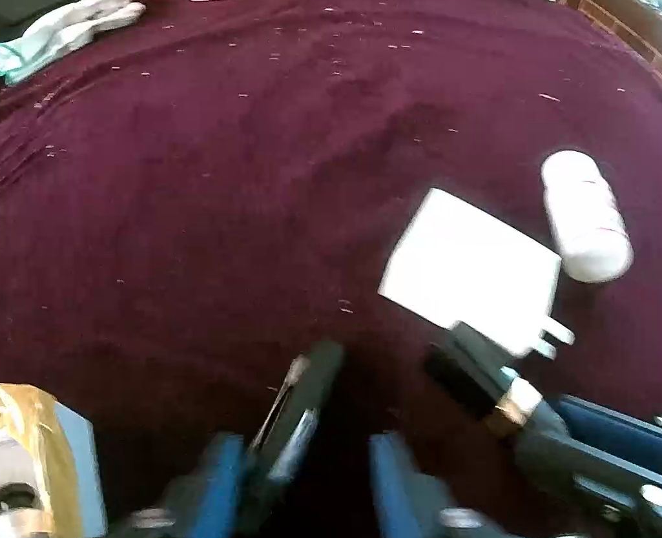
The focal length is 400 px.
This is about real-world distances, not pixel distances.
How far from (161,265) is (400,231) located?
10.2 centimetres

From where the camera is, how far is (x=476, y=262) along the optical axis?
0.13m

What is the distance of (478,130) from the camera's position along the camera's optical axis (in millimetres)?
220

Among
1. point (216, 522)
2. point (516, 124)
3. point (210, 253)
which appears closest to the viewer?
point (216, 522)

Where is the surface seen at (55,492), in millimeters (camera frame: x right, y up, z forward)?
(-73, -56, 74)

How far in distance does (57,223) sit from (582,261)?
25.4 cm

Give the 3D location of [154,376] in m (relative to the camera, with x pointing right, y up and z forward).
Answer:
(-0.063, -0.037, 0.128)

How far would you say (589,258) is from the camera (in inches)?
6.05

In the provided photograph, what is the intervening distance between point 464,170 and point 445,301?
96 mm

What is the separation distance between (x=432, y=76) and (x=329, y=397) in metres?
0.23

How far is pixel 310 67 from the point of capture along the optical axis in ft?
0.82

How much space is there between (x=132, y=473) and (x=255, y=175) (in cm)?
14.0

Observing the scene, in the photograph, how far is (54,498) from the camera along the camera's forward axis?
0.07 metres

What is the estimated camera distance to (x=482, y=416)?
114 millimetres

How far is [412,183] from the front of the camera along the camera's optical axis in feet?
0.61

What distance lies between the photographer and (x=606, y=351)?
0.14m

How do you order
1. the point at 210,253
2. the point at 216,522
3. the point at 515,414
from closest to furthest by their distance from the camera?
the point at 216,522, the point at 515,414, the point at 210,253

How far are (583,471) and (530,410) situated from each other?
26 mm

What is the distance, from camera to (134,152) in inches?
7.76

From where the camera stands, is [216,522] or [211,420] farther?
[211,420]

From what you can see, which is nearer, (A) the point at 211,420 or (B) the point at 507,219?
(A) the point at 211,420

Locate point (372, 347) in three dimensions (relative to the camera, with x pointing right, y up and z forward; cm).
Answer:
(1.5, -2.8, 13.9)

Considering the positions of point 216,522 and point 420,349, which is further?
point 420,349
